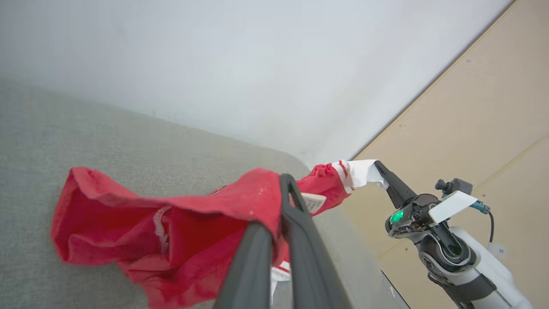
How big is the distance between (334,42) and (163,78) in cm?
57.5

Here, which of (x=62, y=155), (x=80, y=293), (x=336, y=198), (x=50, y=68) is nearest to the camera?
(x=80, y=293)

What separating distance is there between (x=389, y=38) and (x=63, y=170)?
1.052m

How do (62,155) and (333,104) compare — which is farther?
(333,104)

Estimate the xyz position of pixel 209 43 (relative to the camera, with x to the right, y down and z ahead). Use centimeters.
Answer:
(-16.3, -26.6, 54.1)

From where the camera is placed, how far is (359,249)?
0.551 meters

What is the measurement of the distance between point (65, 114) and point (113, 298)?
10.06 inches

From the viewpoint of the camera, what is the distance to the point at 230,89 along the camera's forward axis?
2.177 feet

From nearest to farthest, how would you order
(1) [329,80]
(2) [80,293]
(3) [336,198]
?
(2) [80,293]
(3) [336,198]
(1) [329,80]

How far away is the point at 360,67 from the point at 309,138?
0.390m

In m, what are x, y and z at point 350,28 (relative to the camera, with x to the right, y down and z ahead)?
(0.271, -0.418, 0.732)

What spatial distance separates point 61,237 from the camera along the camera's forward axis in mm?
172

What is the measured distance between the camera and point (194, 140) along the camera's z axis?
0.433 meters

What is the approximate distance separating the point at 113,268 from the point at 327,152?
3.865 feet

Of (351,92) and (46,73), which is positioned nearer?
(46,73)

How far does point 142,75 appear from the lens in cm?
51.1

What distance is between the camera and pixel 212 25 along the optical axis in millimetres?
514

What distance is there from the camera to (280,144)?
0.984 m

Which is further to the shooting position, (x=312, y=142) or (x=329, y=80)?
(x=312, y=142)

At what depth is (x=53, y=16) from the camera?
36.3 cm

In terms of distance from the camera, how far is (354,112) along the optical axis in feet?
3.640

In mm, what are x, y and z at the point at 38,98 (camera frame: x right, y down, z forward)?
(-324, -67, 275)

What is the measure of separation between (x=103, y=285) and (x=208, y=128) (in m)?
0.582
